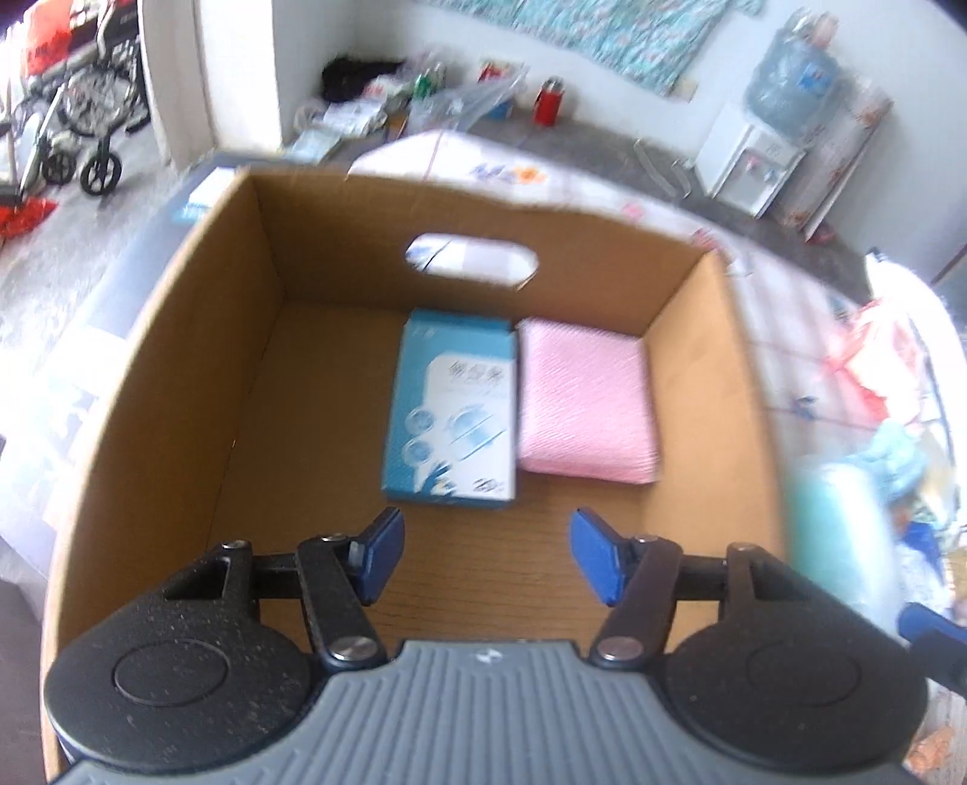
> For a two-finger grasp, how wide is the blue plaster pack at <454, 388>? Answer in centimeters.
about 7.3 cm
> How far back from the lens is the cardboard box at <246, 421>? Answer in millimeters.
about 262 mm
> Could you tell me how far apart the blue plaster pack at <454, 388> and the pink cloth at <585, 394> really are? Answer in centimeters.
about 8.1 cm
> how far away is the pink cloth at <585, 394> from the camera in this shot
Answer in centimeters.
about 27.6 cm
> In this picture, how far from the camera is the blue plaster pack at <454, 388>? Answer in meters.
about 0.271 m
